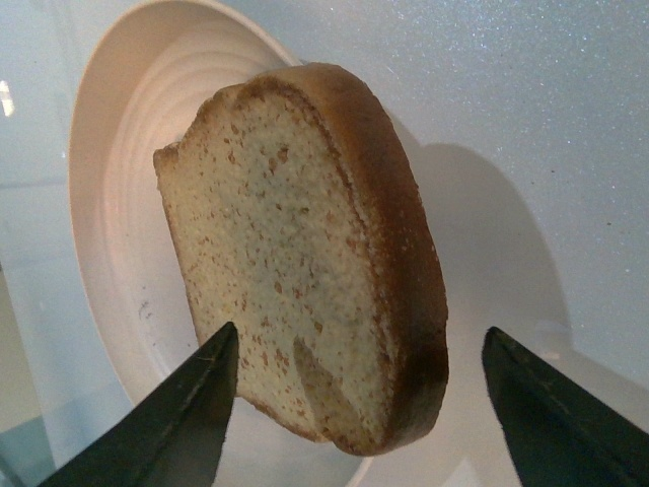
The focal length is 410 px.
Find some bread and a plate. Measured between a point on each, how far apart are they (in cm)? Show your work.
Bread: pixel (294, 208), depth ≈ 9.7 cm
Plate: pixel (167, 55), depth ≈ 17.3 cm
Gap across the image ≈ 9.5 cm
Depth gap = 17.3 − 9.7 = 7.6 cm
Distance = √(gap across the image² + depth gap²) = √(9.5² + 7.6²) = 12.2 cm
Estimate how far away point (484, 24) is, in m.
0.113
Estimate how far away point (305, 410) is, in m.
0.116
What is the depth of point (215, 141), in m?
0.126
